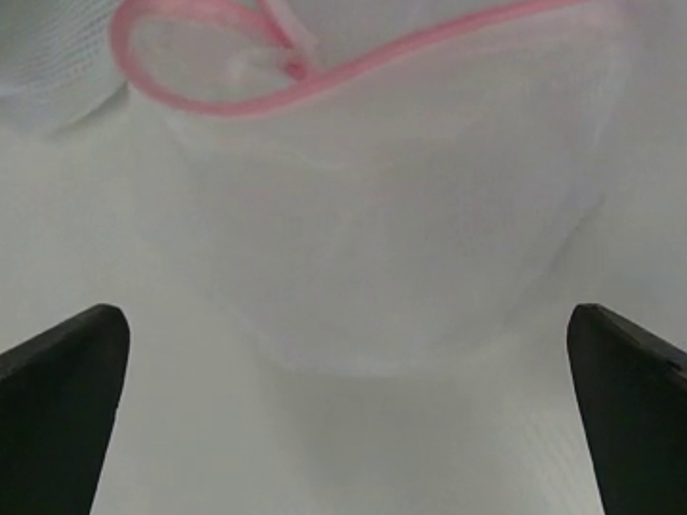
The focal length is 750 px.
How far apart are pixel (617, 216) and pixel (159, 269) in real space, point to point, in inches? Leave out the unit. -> 9
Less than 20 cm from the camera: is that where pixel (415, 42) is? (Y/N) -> N.
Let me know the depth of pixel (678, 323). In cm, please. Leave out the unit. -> 27
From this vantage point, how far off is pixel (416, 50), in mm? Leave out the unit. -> 238
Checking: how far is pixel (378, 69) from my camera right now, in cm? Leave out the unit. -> 24
